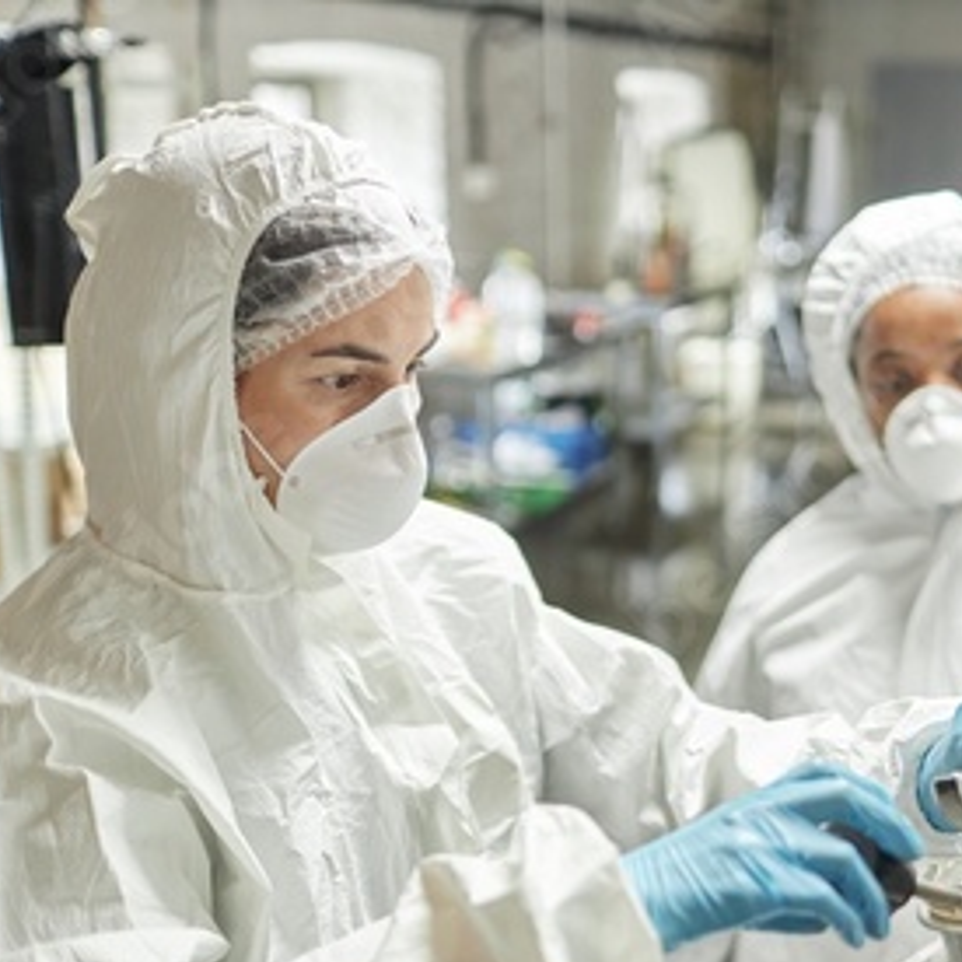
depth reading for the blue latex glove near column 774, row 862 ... 152 cm
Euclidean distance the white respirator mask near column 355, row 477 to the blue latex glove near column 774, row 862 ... 45 cm
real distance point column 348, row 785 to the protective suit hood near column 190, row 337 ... 34 cm
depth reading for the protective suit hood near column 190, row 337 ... 167 cm
